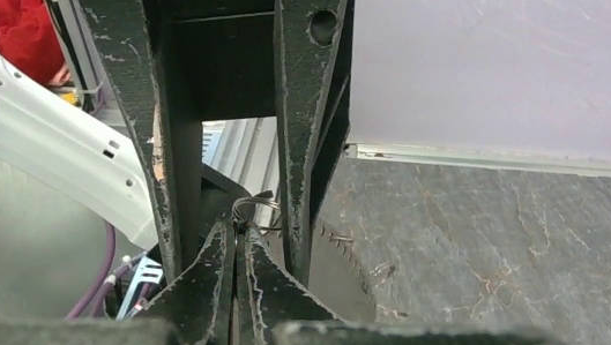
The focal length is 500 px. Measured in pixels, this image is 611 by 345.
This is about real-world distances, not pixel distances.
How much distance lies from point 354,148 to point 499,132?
190 millimetres

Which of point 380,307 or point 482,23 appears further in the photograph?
point 482,23

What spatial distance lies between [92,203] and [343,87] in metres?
0.28

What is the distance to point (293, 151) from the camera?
13.9 cm

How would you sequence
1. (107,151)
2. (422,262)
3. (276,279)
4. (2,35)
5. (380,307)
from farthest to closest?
(2,35) → (422,262) → (380,307) → (107,151) → (276,279)

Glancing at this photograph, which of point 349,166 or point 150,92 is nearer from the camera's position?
point 150,92

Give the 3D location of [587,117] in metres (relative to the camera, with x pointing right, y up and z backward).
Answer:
(0.342, 0.068, -0.657)

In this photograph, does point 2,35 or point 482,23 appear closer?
point 482,23

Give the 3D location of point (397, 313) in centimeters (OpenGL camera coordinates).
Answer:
(8.5, -13.2, -48.0)

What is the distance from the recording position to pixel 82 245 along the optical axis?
1.726 ft

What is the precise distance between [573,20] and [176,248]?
573mm

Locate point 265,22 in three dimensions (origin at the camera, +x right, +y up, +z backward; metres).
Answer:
(-0.013, 0.048, -0.158)

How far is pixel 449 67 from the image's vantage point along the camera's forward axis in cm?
63.0

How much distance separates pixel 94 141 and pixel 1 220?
0.29m

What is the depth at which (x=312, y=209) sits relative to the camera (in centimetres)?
15.0

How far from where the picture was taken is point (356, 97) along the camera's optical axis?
0.67 metres

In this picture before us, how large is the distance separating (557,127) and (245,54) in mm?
604

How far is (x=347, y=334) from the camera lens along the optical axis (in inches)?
1.33

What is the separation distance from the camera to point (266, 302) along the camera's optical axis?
0.280ft

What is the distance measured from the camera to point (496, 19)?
0.58 m

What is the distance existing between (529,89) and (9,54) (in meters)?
0.73

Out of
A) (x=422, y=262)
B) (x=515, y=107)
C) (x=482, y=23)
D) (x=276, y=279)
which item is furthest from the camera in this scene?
(x=515, y=107)

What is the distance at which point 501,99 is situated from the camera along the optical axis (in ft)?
2.14
